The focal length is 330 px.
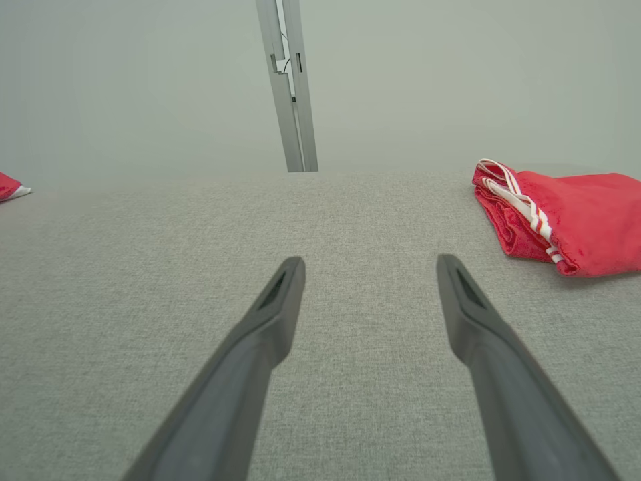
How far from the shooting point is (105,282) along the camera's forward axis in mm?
301

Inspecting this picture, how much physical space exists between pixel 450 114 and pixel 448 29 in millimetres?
160

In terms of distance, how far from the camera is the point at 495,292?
23.7 cm

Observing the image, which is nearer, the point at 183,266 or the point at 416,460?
the point at 416,460

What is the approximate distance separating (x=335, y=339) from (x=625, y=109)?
2.675 feet

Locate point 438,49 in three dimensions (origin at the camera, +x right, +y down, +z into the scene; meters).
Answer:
(0.231, -0.376, 0.620)

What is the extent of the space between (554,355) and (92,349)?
31.1cm

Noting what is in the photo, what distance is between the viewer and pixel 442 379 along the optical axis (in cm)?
19.2

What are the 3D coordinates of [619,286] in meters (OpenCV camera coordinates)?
(0.230, 0.036, 0.227)

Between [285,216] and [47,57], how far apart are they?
2.544ft

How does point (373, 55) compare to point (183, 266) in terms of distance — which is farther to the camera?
point (373, 55)

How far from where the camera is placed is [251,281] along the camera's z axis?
0.911 ft

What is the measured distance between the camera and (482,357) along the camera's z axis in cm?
7.1

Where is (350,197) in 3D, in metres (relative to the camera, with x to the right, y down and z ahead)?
(0.036, -0.050, 0.387)

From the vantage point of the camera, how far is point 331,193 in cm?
40.3

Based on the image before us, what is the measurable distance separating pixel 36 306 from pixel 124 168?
0.688 metres

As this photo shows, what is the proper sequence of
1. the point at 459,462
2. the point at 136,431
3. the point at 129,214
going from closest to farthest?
the point at 459,462, the point at 136,431, the point at 129,214

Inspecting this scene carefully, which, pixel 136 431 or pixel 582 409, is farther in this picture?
pixel 136 431

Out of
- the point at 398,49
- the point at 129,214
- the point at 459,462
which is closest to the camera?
the point at 459,462

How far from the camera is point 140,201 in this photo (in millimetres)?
443

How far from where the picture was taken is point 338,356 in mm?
213

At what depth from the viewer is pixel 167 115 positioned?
78.5 centimetres

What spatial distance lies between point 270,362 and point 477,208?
0.321 metres
